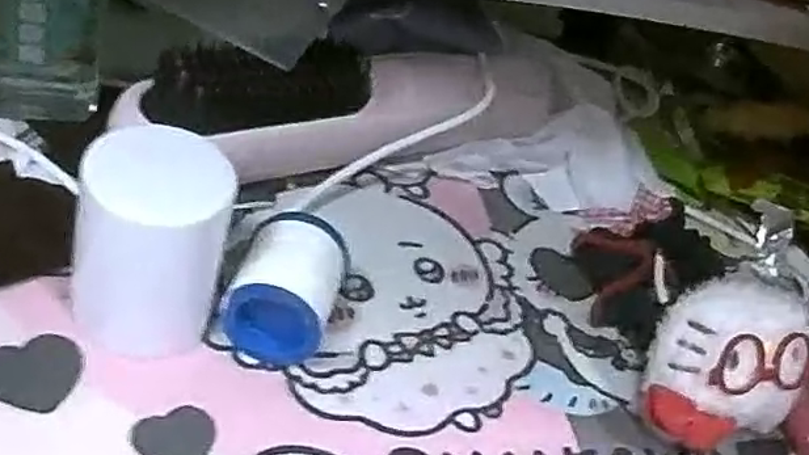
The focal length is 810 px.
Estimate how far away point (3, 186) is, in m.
0.245
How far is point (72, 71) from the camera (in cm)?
26.8
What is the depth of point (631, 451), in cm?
24.4
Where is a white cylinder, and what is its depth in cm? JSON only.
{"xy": [156, 239], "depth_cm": 18.8}
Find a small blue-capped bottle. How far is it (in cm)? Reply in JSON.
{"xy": [281, 291], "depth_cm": 21.3}
